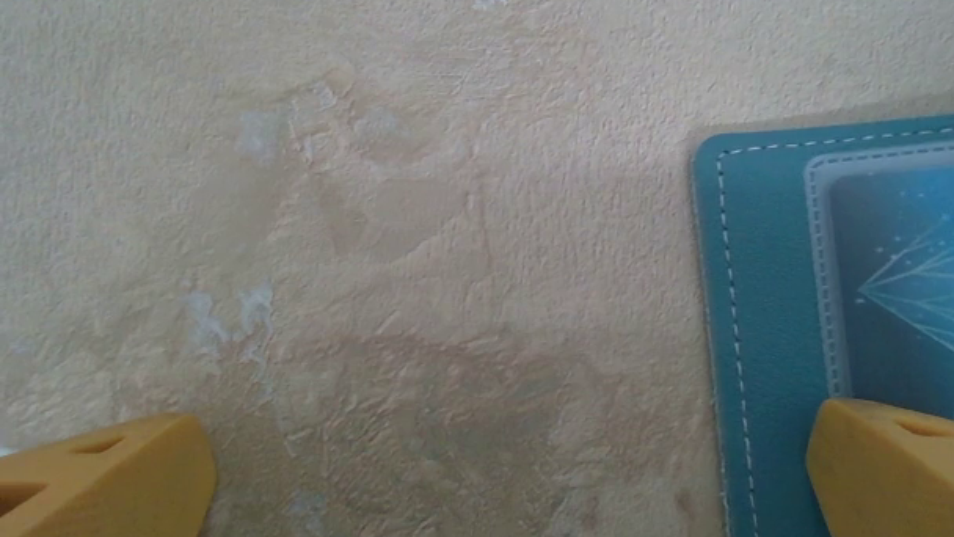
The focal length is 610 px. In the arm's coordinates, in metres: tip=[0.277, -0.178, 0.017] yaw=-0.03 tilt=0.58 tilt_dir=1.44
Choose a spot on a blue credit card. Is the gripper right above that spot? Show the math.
Blue credit card: pixel (912, 223)
Spot straight below the gripper: (499, 428)
Gap right in the image: about 0.064 m
Gap up in the image: about 0.033 m
Image right, in the arm's axes = (cos(yaw), sin(yaw)) = (cos(-0.03), sin(-0.03)) = (1.000, -0.030)
Image up, in the arm's axes = (-sin(yaw), cos(yaw)) = (0.030, 1.000)
Move = gap right * image right + gap up * image up = 0.064 * (1.000, -0.030) + 0.033 * (0.030, 1.000) = (0.065, 0.031) m
Goal = tip + move = (0.277, -0.178) + (0.065, 0.031) = (0.342, -0.147) m
Distance to move = sqrt(0.065^2 + 0.031^2) = 0.072 m
Lined up (within 0.02 m)? 0.072 >= 0.02, so no
